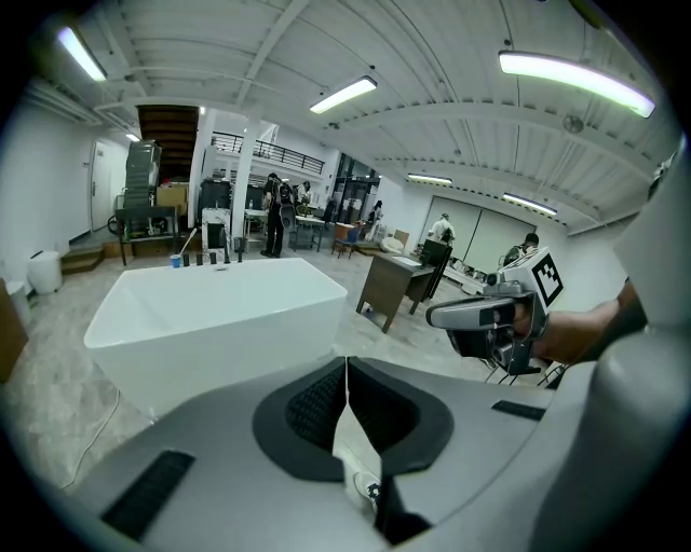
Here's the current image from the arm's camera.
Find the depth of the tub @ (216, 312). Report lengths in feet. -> 2.1 ft
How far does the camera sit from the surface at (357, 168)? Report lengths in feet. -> 16.1 ft
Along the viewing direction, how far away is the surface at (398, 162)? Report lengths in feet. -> 12.3 ft
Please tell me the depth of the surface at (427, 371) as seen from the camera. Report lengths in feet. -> 4.2 ft
